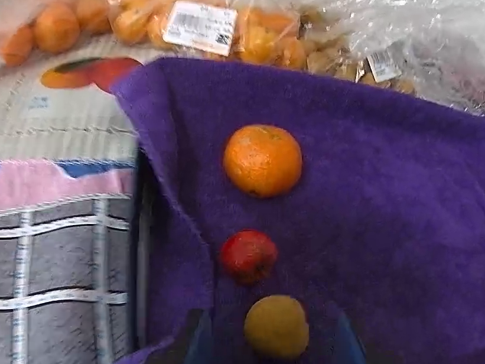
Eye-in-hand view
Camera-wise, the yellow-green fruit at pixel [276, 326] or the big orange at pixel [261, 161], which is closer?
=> the yellow-green fruit
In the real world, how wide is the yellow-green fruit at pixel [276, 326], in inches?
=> about 1 in
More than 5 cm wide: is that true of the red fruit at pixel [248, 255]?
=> no
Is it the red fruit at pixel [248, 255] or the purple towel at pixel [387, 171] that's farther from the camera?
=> the purple towel
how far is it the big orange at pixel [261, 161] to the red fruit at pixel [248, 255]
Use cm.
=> about 5 cm
